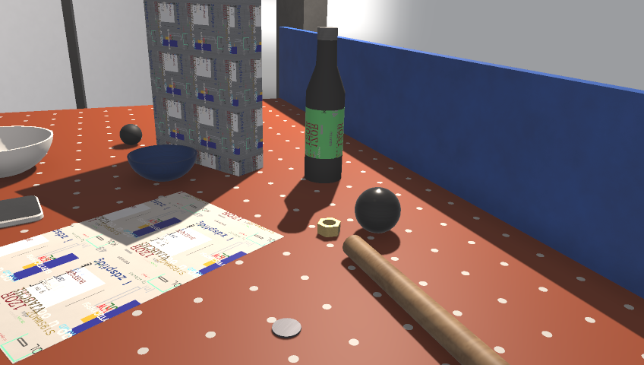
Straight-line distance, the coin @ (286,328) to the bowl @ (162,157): 473 mm.
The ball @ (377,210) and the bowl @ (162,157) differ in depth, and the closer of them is the ball.
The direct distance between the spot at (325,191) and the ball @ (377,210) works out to 171 mm.
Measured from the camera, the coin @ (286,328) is 422 mm away.
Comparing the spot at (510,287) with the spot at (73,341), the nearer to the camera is the spot at (73,341).
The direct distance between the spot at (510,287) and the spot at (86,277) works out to 430 mm.
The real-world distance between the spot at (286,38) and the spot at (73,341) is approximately 1040 mm.
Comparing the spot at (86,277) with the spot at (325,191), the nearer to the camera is the spot at (86,277).
